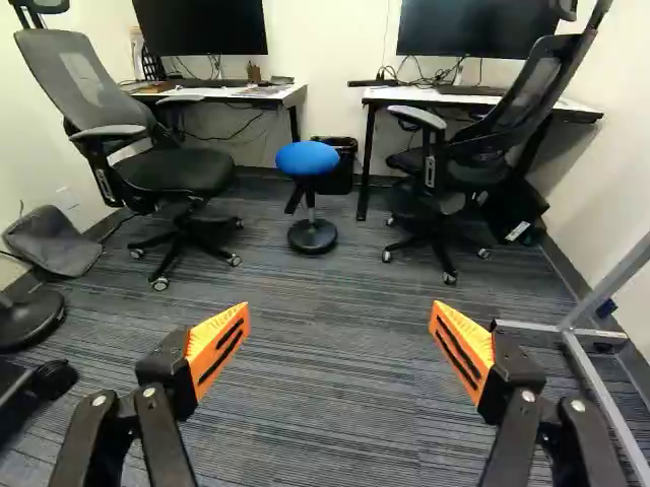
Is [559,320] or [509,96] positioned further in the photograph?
[559,320]

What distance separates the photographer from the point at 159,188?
1.01 m

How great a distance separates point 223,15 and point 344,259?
5.288 feet

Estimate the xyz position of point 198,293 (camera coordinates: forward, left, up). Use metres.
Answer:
(1.263, 0.707, -0.203)

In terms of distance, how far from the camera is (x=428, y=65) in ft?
5.11

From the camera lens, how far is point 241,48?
1.50 meters

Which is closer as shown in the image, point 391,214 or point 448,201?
point 448,201

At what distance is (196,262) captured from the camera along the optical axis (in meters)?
1.44

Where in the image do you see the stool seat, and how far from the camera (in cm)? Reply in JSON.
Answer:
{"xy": [308, 157], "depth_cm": 111.2}

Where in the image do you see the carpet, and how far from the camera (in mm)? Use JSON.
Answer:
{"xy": [325, 397], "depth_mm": 902}

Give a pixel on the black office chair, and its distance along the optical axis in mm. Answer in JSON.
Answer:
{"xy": [548, 85], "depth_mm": 802}

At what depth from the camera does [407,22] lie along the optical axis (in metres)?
1.32

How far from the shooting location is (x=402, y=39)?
4.524 feet

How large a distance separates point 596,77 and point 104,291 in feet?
9.34

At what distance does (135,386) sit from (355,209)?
5.276ft

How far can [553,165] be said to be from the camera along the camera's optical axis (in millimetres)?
1494

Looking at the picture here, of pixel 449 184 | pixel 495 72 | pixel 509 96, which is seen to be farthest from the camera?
pixel 495 72

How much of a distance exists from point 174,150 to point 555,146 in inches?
88.99

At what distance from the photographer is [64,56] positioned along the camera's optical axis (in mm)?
883

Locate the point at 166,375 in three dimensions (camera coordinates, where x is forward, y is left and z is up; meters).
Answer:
(0.107, 0.075, -0.054)
